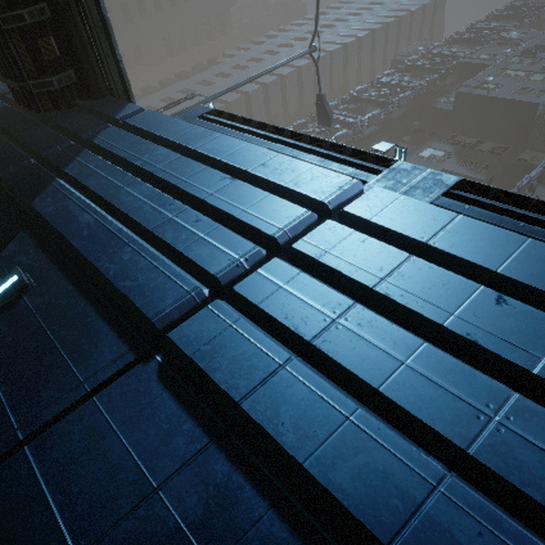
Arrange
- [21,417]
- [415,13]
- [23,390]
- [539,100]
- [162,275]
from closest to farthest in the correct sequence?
1. [21,417]
2. [23,390]
3. [162,275]
4. [539,100]
5. [415,13]

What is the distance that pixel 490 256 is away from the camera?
4.61 metres

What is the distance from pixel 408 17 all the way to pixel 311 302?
74795 millimetres

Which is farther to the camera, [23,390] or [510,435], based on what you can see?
[23,390]

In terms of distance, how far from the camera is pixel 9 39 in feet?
29.5

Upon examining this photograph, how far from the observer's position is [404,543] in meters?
2.68

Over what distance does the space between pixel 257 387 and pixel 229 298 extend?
1.29 m

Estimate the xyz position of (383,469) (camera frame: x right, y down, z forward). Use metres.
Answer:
(0.80, 1.45, 3.03)

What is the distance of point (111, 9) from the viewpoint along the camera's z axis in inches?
2512

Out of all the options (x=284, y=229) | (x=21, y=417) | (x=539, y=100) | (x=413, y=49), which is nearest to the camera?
(x=21, y=417)

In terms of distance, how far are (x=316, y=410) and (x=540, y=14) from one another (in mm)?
59421

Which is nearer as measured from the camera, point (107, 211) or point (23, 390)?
point (23, 390)

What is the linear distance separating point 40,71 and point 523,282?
10608mm

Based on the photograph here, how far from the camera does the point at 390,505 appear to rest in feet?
9.35

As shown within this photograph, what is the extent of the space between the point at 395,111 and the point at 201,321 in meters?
37.1

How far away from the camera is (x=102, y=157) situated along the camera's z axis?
818cm

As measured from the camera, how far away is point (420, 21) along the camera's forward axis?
69.7 m

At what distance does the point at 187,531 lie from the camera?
2967mm

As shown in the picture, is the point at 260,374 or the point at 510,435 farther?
the point at 260,374

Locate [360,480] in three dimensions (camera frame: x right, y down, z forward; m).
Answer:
(0.62, 1.51, 2.99)

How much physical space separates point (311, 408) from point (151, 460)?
4.83 feet

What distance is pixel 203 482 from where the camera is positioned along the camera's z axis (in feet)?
10.6

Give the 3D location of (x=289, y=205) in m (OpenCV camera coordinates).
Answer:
(0.20, -0.90, 5.76)
